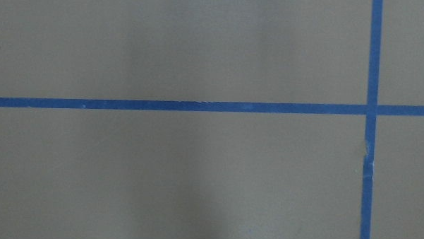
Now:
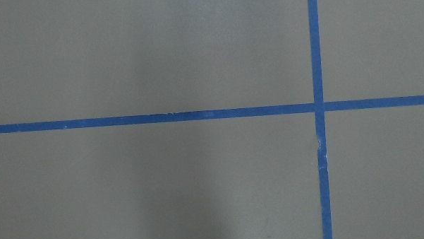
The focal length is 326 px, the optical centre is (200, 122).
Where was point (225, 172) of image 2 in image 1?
[260, 172]
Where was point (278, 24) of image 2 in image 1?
[335, 12]
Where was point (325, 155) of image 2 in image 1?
[372, 163]
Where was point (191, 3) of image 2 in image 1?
out of view
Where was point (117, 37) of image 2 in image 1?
[150, 9]
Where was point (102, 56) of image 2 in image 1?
[132, 30]
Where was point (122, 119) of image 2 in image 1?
[149, 104]
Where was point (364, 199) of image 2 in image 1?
[408, 214]
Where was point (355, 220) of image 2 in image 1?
[396, 236]
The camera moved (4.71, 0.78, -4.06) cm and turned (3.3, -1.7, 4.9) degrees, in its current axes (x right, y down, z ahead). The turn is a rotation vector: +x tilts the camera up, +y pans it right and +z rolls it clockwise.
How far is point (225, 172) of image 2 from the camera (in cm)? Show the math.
In image 1: (260, 172)
Lens distortion: small
Corrected for the turn = (260, 172) rotated by (-3.3, 1.7, -4.9) degrees = (276, 186)
Parallax in x = 276 − 225 = 51 px
Pixels from centre = 276 − 200 = 76 px
Depth = (focal length × move right − pixels from centre × move ahead) / parallax = (326 × 4.71 − 76 × (-4.06)) / 51 = (1535.46 − (-308.56)) / 51 = 1844.02 / 51 = 36.2 cm
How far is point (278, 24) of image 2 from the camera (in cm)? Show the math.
In image 1: (335, 12)
Lens distortion: small
Corrected for the turn = (335, 12) rotated by (-3.3, 1.7, -4.9) degrees = (335, 20)
Parallax in x = 335 − 278 = 57 px
Pixels from centre = 335 − 200 = 135 px
Depth = (focal length × move right − pixels from centre × move ahead) / parallax = (326 × 4.71 − 135 × (-4.06)) / 57 = (1535.46 − (-548.1)) / 57 = 2083.56 / 57 = 36.6 cm
